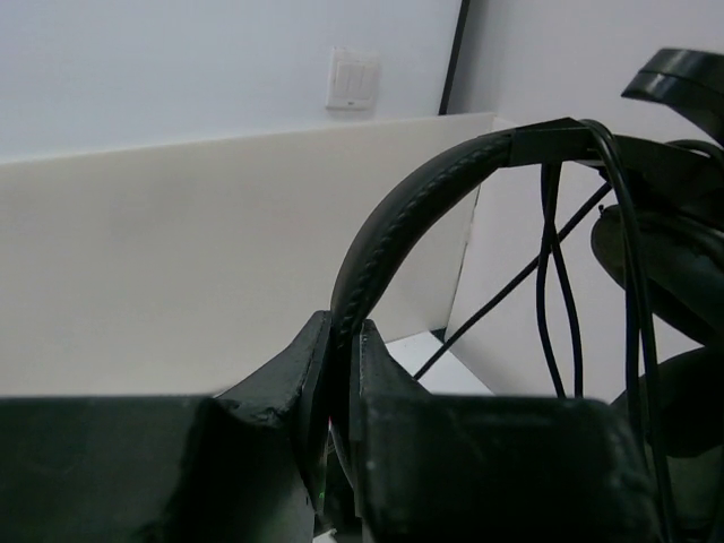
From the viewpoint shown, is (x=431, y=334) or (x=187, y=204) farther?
(x=431, y=334)

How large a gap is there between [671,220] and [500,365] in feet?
3.092

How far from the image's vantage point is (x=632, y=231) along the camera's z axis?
0.129 meters

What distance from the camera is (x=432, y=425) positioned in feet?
0.106

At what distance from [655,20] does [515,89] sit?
23.4 centimetres

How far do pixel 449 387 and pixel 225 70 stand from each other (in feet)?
2.501

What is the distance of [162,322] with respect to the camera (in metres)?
0.737

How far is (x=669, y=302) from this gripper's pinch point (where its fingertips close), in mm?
114

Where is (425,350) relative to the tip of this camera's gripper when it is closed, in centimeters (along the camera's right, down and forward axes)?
(16.3, 16.6, 94.3)

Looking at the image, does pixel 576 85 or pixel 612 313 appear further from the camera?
pixel 612 313

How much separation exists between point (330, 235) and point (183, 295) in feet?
0.899

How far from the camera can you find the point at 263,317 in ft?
2.766

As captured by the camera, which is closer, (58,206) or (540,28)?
(58,206)

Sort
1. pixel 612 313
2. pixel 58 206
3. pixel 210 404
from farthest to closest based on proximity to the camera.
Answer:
pixel 612 313
pixel 58 206
pixel 210 404

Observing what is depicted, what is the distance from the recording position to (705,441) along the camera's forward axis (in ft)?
0.525

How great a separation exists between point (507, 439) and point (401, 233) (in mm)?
93

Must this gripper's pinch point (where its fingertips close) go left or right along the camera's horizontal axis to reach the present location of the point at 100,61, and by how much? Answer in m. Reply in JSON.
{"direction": "left", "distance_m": 0.307}

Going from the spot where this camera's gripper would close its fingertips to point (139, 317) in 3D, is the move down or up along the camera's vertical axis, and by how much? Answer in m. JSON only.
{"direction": "down", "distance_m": 0.050}

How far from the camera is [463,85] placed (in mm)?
885

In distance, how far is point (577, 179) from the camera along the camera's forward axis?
2.496 ft

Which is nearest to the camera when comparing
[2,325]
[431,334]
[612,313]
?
[2,325]

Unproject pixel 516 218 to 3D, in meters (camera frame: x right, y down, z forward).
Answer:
(0.311, -0.114, 0.893)

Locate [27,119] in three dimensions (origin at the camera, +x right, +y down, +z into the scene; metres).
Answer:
(-0.393, -0.184, 0.516)

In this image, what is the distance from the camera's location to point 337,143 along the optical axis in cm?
72.2

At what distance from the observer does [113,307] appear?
678 millimetres

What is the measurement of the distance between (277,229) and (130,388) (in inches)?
15.12

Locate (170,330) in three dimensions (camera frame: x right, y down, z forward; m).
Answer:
(-0.327, 0.094, 0.753)
